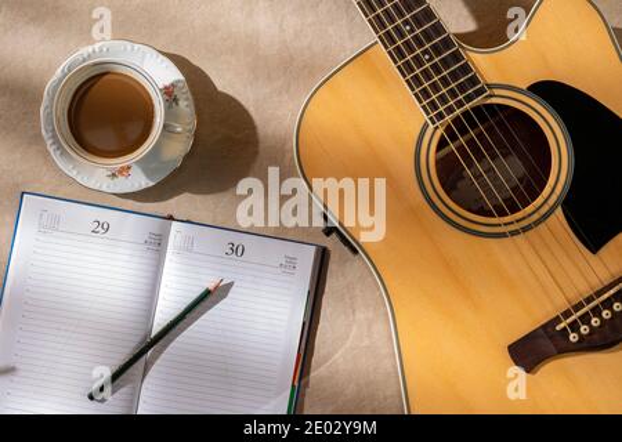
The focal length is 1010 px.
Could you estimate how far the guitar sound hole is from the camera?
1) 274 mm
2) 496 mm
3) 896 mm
3
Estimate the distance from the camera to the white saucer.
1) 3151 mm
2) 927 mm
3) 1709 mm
2
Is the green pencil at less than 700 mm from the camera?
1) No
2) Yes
1
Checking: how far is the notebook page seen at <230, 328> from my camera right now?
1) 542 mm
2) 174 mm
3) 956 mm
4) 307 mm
3
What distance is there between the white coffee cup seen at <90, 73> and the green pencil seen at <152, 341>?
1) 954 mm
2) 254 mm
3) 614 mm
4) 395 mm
2
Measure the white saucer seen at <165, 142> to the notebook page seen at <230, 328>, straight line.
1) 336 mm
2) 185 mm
2
